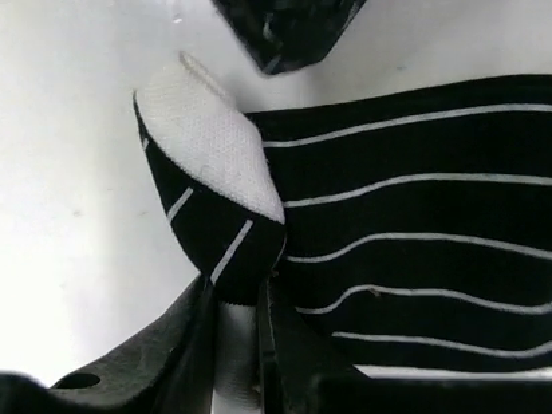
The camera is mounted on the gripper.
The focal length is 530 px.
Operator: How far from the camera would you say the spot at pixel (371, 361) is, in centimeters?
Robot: 15.6 centimeters
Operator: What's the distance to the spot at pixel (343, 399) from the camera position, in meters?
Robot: 0.033 meters
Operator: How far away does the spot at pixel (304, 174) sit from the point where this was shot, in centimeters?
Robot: 14.0 centimeters
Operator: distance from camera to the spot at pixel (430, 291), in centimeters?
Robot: 14.8 centimeters
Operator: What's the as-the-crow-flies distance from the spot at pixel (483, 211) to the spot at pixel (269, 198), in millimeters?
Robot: 56 millimeters
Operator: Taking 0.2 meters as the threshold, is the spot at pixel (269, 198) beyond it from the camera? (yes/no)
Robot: no
